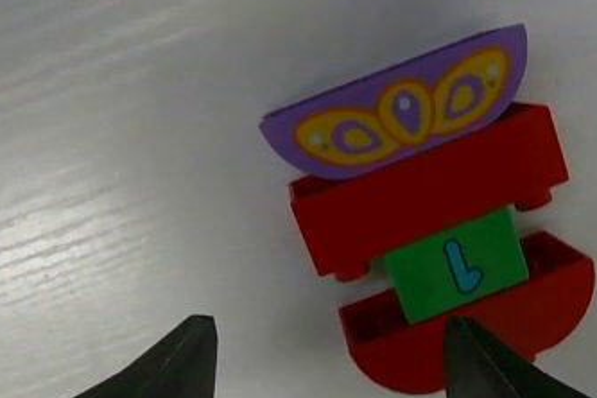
1. Which vertical edge of the picture, right or left, is nearest to the curved red lego at (533, 314)?
right
2. Hit the curved red lego at (533, 314) sideways toward the nearest side edge of the frame. Which way is that, left or right?
right
